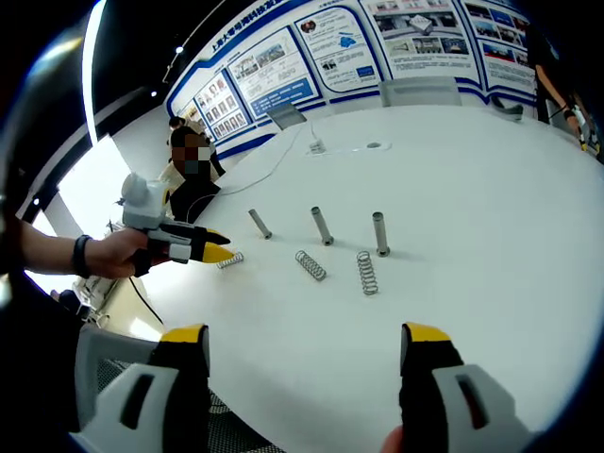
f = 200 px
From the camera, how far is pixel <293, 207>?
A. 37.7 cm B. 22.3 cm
A
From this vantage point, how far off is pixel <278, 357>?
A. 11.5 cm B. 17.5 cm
B
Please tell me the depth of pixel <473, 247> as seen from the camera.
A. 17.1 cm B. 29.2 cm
A
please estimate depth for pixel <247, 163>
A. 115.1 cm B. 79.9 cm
B
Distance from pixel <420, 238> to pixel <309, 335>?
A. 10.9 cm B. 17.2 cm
B
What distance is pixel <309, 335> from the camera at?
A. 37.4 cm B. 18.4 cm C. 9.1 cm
B
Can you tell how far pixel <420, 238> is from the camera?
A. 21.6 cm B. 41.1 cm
A
